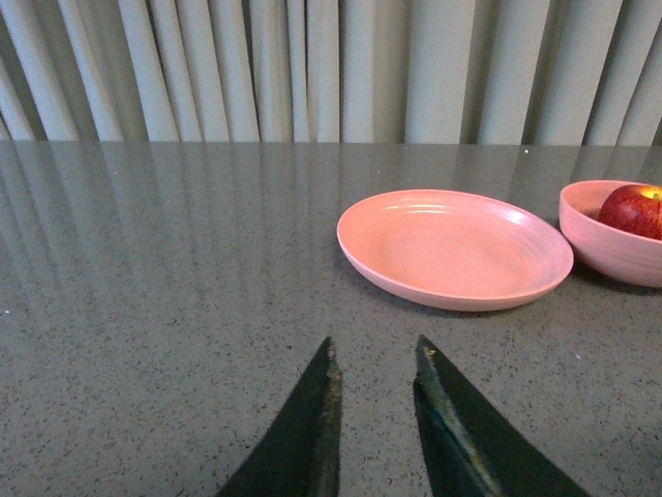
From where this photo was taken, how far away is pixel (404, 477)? Around 19.5 cm.
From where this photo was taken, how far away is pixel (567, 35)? Around 63.2 cm.
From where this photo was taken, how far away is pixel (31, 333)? Around 28.1 cm.
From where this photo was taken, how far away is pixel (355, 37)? Around 62.5 cm.
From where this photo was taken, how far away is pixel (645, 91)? Around 67.0 cm.
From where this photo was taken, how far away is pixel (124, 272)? Around 35.0 cm.
